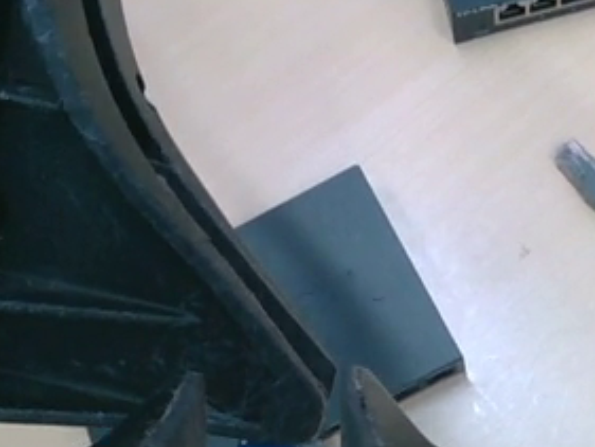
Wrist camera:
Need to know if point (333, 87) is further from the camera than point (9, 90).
yes
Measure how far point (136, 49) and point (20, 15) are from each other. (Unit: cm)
Point (20, 15) lies at a distance from point (136, 49) of about 32 cm.
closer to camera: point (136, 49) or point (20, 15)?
Measured from the camera, the closer of point (136, 49) and point (20, 15) is point (20, 15).
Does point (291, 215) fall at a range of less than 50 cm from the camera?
yes
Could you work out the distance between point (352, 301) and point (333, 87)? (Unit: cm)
The distance of point (352, 301) from point (333, 87) is about 12 cm.
